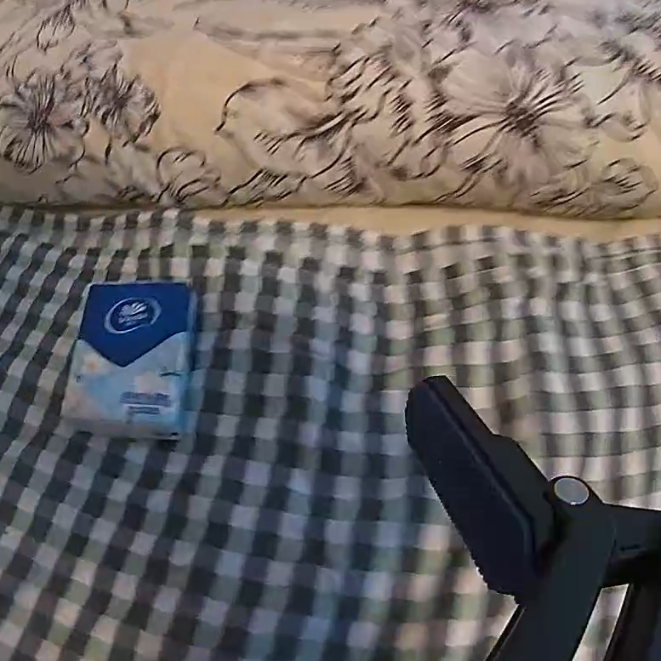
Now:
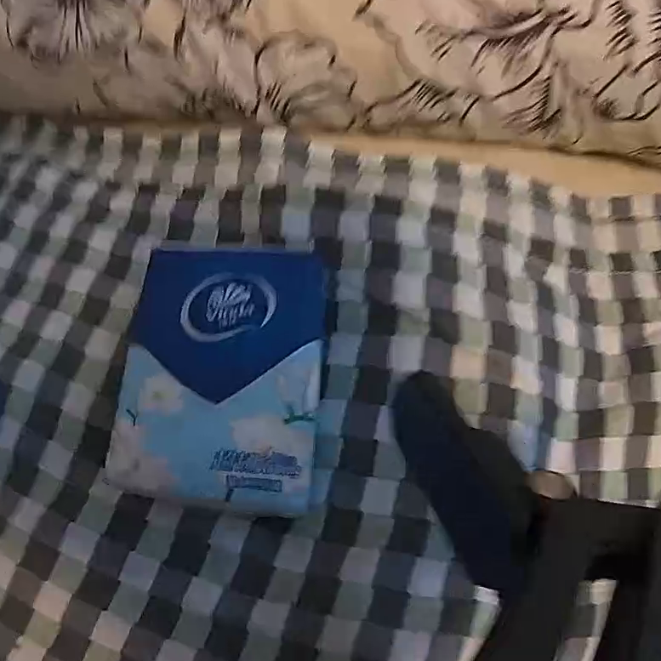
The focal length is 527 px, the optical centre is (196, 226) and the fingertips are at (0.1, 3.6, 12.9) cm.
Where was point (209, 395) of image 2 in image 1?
[120, 363]
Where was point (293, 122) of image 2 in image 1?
[186, 203]
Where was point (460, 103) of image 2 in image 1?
[293, 181]
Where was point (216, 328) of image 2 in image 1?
[124, 327]
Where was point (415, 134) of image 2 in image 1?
[269, 205]
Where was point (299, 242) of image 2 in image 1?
[181, 278]
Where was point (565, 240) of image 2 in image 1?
[370, 266]
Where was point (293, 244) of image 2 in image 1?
[177, 279]
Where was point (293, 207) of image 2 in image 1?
[179, 258]
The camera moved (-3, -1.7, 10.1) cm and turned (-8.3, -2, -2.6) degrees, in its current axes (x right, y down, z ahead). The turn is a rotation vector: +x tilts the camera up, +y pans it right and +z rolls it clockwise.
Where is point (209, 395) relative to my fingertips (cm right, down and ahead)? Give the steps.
Match in image 1: (120, 363)
Lens distortion: small
With the camera's turn undone = (120, 363) rotated by (8.3, 2, 2.6) degrees = (136, 280)
Parallax in y = 280 − 395 = -115 px
Pixels from centre = 280 − 226 = 54 px
Depth = (focal length × move down − pixels from centre × move ahead) / parallax = (527 × (-1.7) − 54 × 10.1) / (-115) = (-895.9 − 545.4) / (-115) = -1441.3 / (-115) = 12.5 cm
Right of the camera ≈ 0.3 cm
Down from the camera ≈ 4.2 cm
From the fingertips = (right, down, depth) − fingertips = (0.3, 4.2, 12.5) − (0.1, 3.6, 12.9) = (0.2, 0.6, -0.4) cm
Would the fingertips close on that exact spot? yes
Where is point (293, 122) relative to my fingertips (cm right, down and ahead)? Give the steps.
Match in image 1: (186, 203)
Lens distortion: small
With the camera's turn undone = (186, 203) rotated by (8.3, 2, 2.6) degrees = (207, 125)
Parallax in x = 207 − 293 = -86 px
Pixels from centre = 207 − 196 = 11 px
Depth = (focal length × move right − pixels from centre × move ahead) / parallax = (527 × (-3) − 11 × 10.1) / (-86) = (-1581 − 111.1) / (-86) = -1692.1 / (-86) = 19.7 cm
Right of the camera = (x − centre x) × depth / focal length = (293 − 196) × 19.7 / 527 = 3.6 cm
Down from the camera = (y − centre y) × depth / focal length = (122 − 226) × 19.7 / 527 = -3.9 cm
From the fingertips = (right, down, depth) − fingertips = (3.6, -3.9, 19.7) − (0.1, 3.6, 12.9) = (3.5, -7.5, 6.8) cm
Would the fingertips close on that exact spot? no
